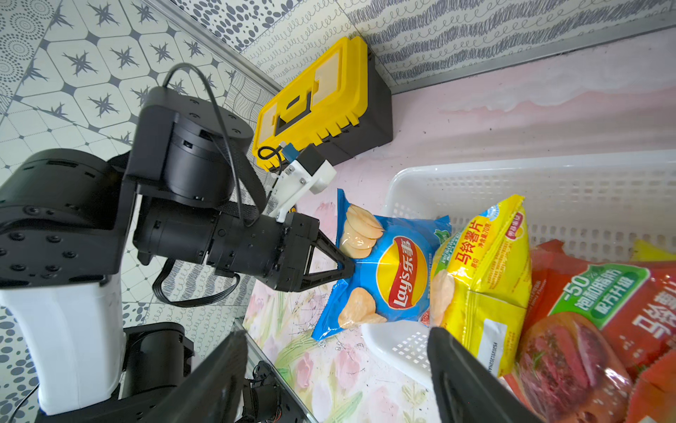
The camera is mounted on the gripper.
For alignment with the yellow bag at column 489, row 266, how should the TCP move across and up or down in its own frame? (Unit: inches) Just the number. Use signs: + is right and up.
5.1, -1.7
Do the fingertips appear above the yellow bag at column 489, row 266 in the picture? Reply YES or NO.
NO
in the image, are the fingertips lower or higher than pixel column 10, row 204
lower
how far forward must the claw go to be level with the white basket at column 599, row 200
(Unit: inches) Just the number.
7.1
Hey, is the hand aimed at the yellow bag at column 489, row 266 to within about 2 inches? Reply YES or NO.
NO
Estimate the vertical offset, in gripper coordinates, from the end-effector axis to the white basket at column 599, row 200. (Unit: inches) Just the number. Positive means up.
-1.0
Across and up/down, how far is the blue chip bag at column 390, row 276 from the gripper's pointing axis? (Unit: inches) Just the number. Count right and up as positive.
2.4, -3.8
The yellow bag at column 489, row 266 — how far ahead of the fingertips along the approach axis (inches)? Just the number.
3.7
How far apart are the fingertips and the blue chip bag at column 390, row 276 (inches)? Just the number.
7.2
